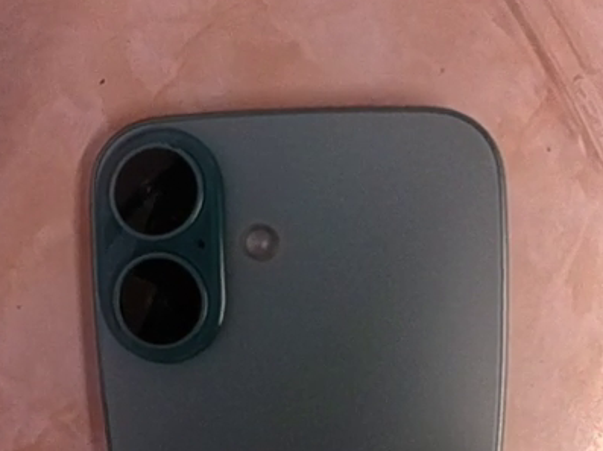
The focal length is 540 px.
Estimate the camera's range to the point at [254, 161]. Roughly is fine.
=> 90 millimetres, roughly.
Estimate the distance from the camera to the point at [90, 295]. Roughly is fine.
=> Approximately 95 millimetres.
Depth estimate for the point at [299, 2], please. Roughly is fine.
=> Close to 95 millimetres.
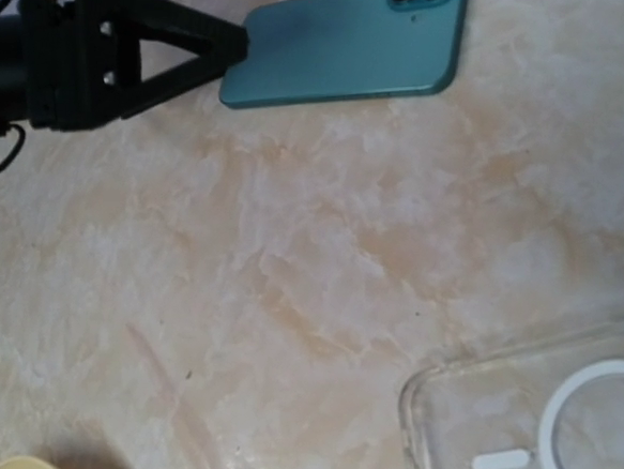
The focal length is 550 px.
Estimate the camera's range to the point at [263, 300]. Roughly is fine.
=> 265 millimetres, roughly.
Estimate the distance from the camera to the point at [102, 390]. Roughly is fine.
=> Approximately 313 millimetres.
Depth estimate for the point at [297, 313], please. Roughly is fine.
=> Close to 252 millimetres.
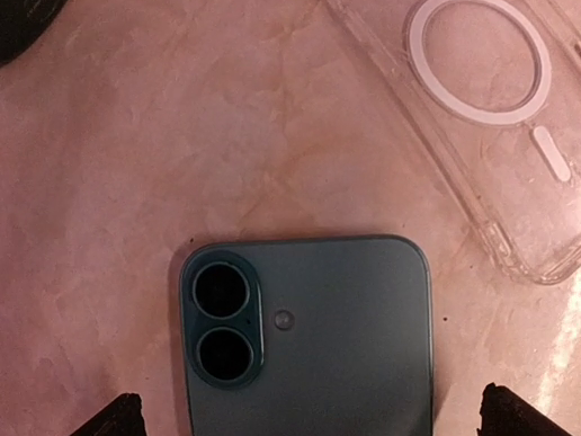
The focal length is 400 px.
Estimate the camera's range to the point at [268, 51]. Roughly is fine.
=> 125 millimetres, roughly.
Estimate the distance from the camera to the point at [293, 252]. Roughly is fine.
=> Approximately 110 millimetres.
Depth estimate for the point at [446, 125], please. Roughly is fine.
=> Close to 117 millimetres.
